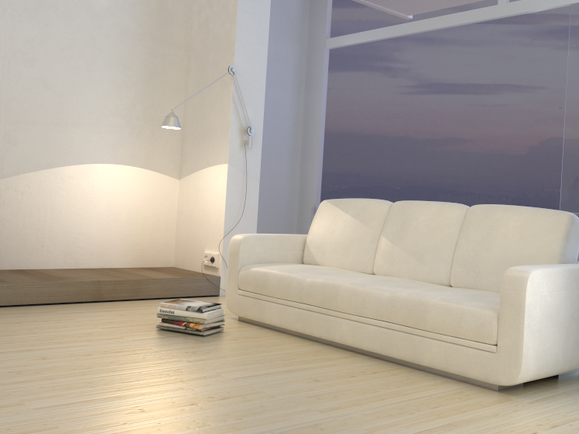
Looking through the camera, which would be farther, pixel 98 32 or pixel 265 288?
pixel 98 32

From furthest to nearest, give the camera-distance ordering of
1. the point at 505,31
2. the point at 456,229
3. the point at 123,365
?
the point at 505,31 → the point at 456,229 → the point at 123,365

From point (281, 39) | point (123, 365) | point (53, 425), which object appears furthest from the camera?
point (281, 39)

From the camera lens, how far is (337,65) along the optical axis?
466 inches

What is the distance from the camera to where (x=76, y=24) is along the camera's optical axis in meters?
5.41

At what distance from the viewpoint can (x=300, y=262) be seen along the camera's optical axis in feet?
16.2

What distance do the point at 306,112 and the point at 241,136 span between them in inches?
122

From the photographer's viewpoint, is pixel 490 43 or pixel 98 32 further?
pixel 490 43

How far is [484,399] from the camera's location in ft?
9.90

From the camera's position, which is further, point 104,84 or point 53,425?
point 104,84

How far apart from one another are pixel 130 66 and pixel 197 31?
696mm

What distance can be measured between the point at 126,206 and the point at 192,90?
1186 millimetres

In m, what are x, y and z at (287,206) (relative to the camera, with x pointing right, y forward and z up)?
(-0.03, 8.64, 0.13)

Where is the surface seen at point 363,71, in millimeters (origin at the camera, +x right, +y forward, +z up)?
(1273, 11786, 2510)

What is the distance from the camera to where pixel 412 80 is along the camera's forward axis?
11.7 meters

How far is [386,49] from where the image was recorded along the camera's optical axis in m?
11.7

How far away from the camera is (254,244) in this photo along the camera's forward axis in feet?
15.2

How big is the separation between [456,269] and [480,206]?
0.39m

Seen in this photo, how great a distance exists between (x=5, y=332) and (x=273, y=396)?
1.71m

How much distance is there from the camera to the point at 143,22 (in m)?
5.81

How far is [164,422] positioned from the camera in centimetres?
241

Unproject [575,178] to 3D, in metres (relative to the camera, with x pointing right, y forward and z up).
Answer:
(2.53, 6.15, 0.35)

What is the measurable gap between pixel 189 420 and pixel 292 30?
6822mm
